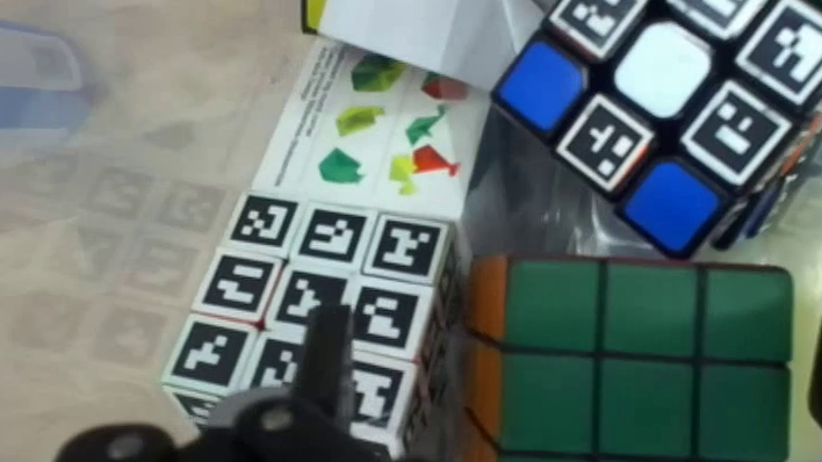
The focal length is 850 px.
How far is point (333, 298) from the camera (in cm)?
19.4
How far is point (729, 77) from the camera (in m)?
0.16
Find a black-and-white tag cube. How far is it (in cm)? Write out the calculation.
Pixel: (608, 139)
Edges: (574, 120), (636, 166)
Apparent size = √((636 - 574)² + (166 - 120)²) = 77 px
Actual size ≈ 1.6 cm
Depth = focal length · actual size / apparent size = 850 · 1.6 / 77 = 17.7 cm
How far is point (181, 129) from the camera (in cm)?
35.6
